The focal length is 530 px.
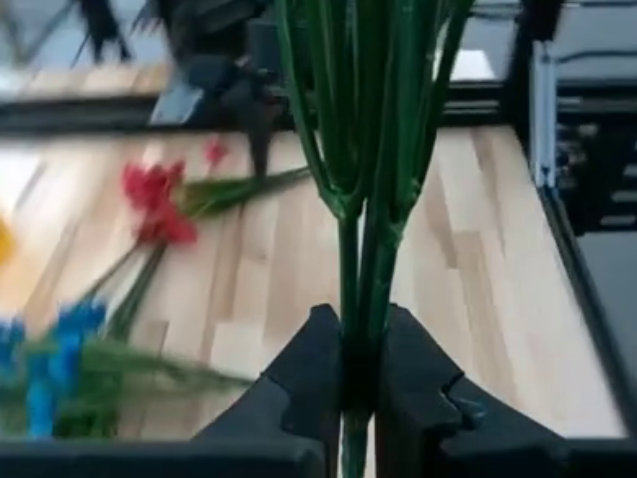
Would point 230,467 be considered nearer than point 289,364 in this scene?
Yes

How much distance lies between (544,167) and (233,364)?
15.16 inches

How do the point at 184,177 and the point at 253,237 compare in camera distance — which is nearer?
the point at 253,237

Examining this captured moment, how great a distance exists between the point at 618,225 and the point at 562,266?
0.32m

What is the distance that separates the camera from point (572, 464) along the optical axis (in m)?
0.04

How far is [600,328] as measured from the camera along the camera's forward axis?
449 mm

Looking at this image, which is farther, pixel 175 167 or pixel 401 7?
pixel 175 167

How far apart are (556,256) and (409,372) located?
18.83 inches

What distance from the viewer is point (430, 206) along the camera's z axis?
1.828ft

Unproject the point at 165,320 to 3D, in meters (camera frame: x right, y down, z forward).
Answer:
(-0.140, 0.074, 0.474)

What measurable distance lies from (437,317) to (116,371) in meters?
0.27

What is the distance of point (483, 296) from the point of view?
0.48 metres

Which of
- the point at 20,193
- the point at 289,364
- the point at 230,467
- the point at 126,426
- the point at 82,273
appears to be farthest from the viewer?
the point at 20,193

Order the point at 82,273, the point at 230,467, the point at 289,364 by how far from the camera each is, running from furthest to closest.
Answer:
1. the point at 82,273
2. the point at 289,364
3. the point at 230,467

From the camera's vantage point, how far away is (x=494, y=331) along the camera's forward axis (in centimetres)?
45.2

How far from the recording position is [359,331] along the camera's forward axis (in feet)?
0.30

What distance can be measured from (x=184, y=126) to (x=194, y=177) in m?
0.09

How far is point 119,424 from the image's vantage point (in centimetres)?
40.9

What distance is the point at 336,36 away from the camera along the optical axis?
3.39 inches

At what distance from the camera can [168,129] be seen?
0.66m

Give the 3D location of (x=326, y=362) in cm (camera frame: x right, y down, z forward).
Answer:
(0.1, 1.8, 7.8)

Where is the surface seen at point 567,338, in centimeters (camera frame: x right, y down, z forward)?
(20.6, 8.2, 44.5)

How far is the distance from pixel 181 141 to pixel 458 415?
25.05 inches
